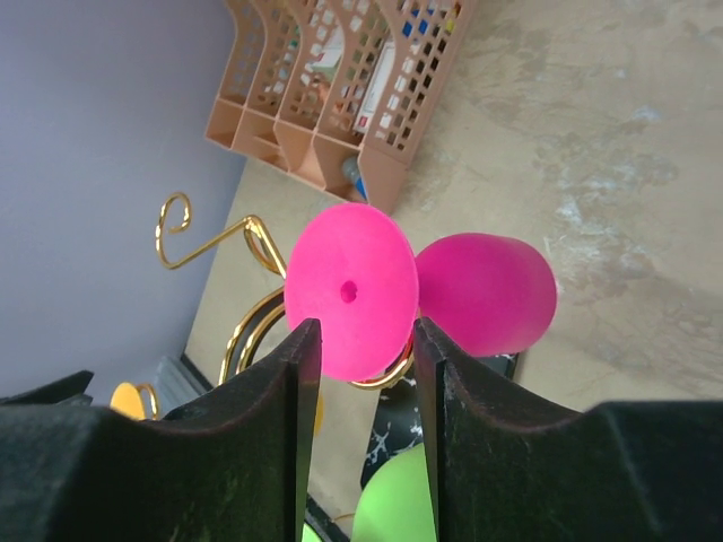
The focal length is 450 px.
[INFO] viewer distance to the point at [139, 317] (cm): 78
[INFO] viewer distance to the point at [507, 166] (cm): 46
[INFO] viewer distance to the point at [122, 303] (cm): 75
